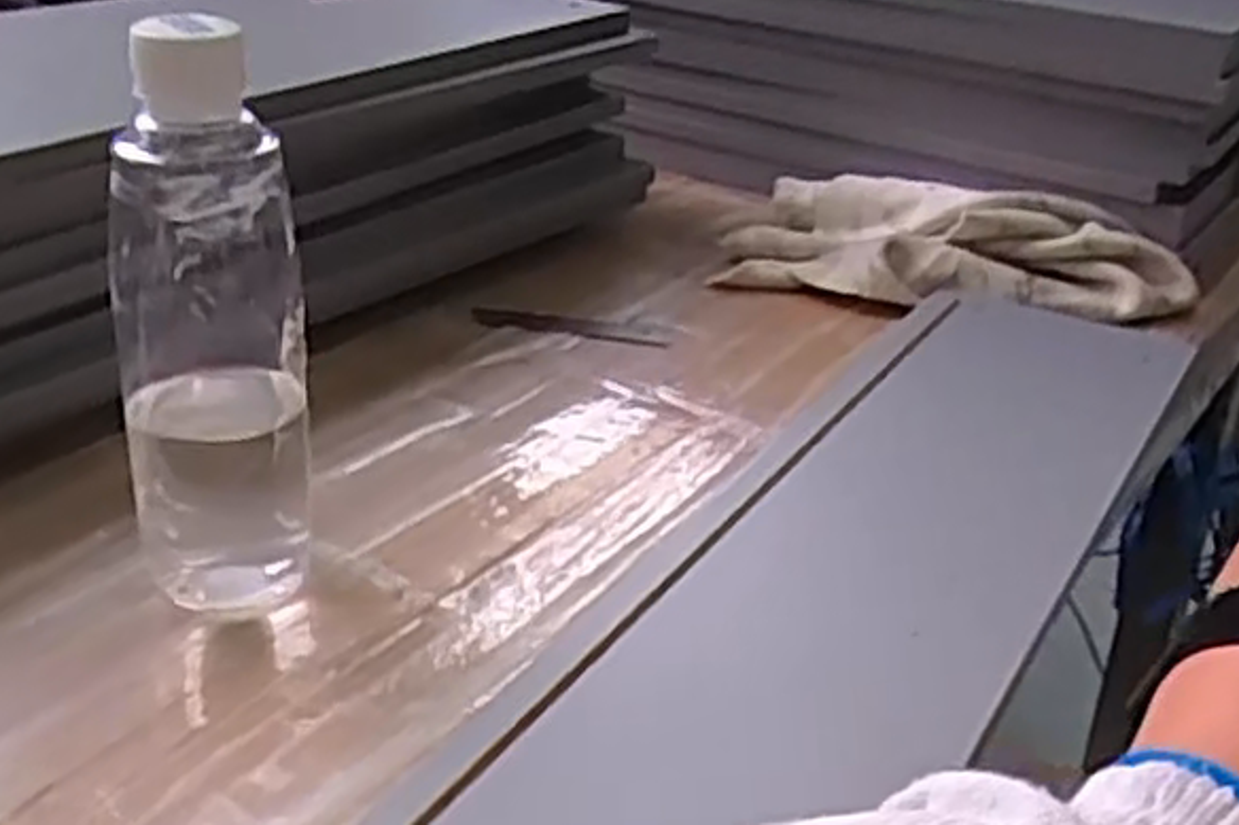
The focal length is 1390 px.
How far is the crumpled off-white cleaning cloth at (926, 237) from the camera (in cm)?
75.5
